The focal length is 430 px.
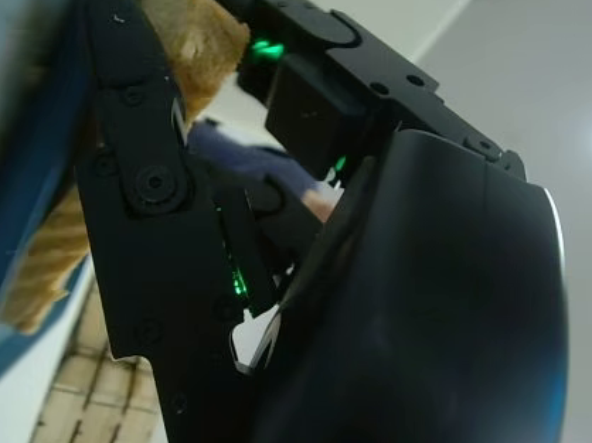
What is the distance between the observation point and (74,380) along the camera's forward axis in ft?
10.671

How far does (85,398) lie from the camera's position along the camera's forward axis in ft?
10.735

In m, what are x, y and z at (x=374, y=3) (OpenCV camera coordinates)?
(0.047, -0.132, 0.264)

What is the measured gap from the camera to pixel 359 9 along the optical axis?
0.266 m

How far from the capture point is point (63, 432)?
323.4cm

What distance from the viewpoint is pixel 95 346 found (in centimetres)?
329.4

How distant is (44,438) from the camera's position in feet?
10.496

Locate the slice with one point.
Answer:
(186,21)

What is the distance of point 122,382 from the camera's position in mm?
3354

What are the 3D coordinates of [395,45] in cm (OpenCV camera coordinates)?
(6.5, -11.5, 28.6)

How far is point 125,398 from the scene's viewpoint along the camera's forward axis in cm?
335.7
